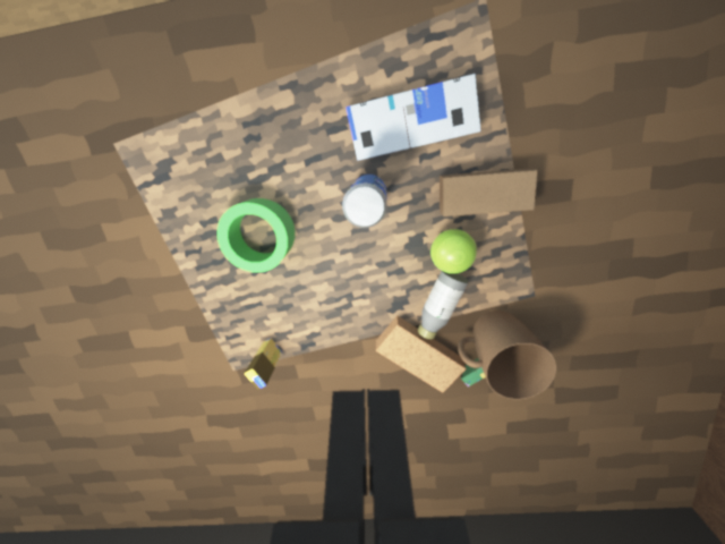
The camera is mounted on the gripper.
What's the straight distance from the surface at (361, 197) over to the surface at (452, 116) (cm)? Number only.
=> 18.3
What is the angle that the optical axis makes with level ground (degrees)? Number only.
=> 69
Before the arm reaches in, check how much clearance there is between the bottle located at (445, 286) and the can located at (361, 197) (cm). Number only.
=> 14.1
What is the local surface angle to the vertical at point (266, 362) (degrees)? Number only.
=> 0
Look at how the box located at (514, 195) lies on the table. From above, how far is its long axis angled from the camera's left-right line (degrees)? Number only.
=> 5
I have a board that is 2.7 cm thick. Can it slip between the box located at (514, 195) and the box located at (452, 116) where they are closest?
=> yes
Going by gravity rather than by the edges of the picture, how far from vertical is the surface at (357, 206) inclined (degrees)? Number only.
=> 90
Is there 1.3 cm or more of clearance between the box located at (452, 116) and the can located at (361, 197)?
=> yes
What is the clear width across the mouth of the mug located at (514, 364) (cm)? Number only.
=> 9.5
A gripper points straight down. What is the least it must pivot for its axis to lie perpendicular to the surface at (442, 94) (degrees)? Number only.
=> 0
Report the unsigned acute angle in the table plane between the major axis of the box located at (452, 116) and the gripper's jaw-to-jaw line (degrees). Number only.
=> 11
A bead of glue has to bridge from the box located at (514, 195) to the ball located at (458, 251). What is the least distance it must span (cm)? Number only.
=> 2.2
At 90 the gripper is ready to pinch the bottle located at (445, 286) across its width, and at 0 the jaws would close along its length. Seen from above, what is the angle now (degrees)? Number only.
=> 69
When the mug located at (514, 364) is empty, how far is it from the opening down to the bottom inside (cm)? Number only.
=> 11.2
